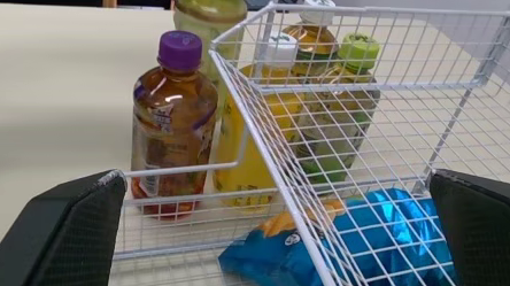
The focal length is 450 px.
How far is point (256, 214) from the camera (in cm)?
38.4
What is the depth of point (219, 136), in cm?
36.5
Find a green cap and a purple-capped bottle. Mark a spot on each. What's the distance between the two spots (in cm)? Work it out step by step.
Green cap: pixel (360, 48), depth ≈ 33.6 cm
Purple-capped bottle: pixel (176, 99), depth ≈ 30.8 cm
Offset in the image plane ≈ 13.9 cm
Depth offset = 33.6 − 30.8 = 2.8 cm
Straight-line distance = √(offset in the image plane² + depth offset²) = √(13.9² + 2.8²) = 14.2 cm
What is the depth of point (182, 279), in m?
0.326
